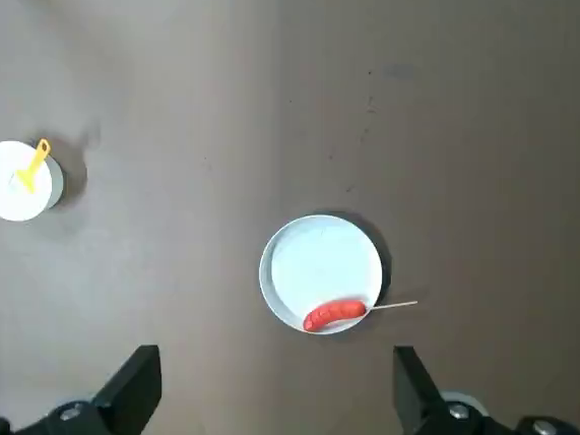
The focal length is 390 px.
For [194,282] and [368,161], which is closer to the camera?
[368,161]

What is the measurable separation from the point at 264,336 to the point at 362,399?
7.31 inches

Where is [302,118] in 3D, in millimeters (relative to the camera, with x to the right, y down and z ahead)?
(18, -147, 582)

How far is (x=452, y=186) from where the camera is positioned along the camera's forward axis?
57.0 centimetres

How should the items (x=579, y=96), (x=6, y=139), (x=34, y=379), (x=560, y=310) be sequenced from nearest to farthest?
1. (x=579, y=96)
2. (x=560, y=310)
3. (x=6, y=139)
4. (x=34, y=379)

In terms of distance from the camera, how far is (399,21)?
0.55m

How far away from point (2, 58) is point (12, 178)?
0.19 m

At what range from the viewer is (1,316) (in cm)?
67.7

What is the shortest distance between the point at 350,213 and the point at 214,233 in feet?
0.70

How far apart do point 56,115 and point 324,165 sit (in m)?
0.43

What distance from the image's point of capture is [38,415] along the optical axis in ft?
2.27

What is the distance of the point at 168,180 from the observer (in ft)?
2.02

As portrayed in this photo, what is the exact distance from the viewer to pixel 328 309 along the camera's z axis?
591mm

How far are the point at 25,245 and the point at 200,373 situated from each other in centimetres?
35.7

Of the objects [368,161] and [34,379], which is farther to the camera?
[34,379]

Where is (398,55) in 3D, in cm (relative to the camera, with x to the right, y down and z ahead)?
(15.6, -23.3, 55.5)

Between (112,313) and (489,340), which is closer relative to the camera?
(489,340)

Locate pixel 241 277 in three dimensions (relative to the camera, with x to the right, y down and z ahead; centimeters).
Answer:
(-7.6, 9.5, 62.3)

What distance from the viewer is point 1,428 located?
3.72 inches

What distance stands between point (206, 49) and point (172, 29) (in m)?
0.06

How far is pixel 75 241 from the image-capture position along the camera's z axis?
2.119 feet

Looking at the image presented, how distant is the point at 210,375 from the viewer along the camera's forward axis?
2.132ft

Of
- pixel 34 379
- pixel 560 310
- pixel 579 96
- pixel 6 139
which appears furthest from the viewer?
pixel 34 379
